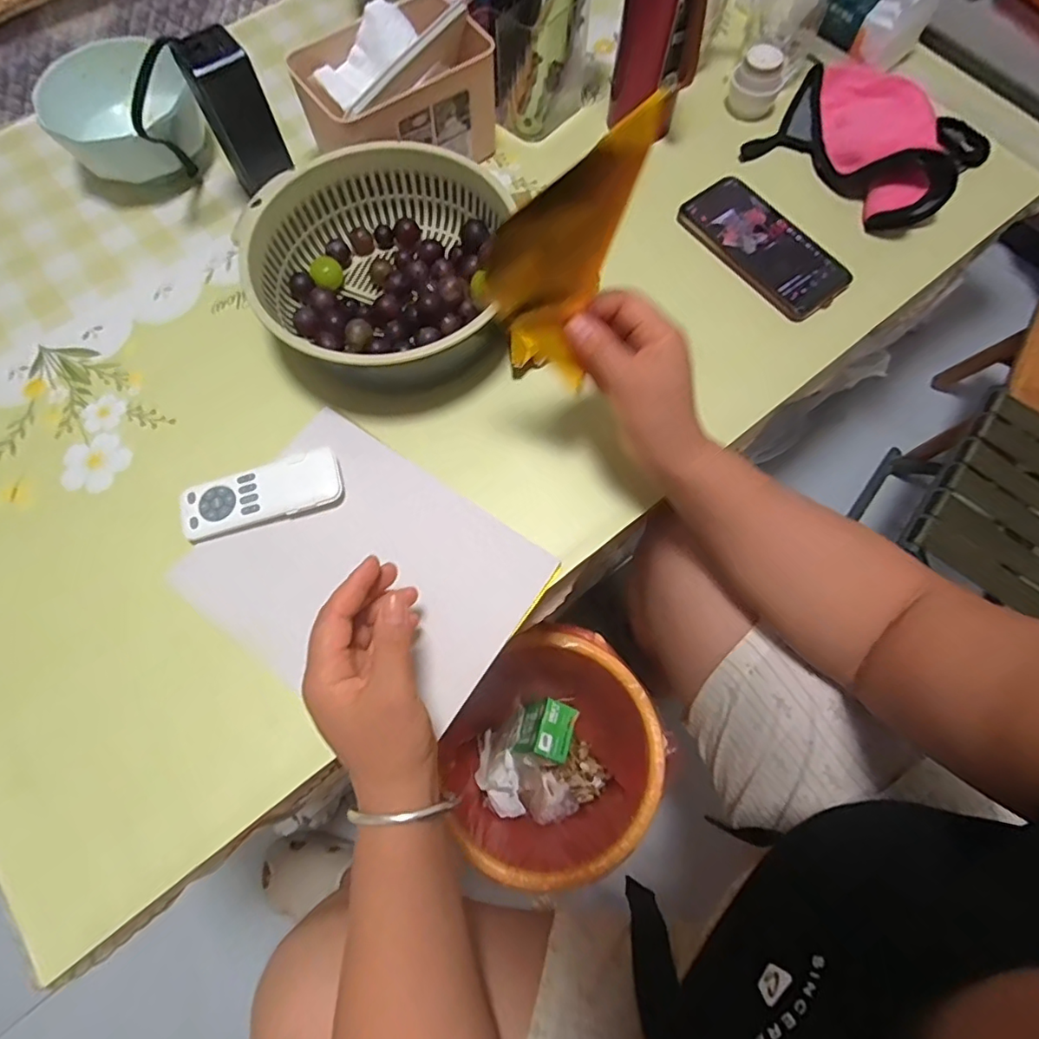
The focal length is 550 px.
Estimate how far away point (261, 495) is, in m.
0.436
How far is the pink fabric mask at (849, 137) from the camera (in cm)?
55.7
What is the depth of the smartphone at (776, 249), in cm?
53.2
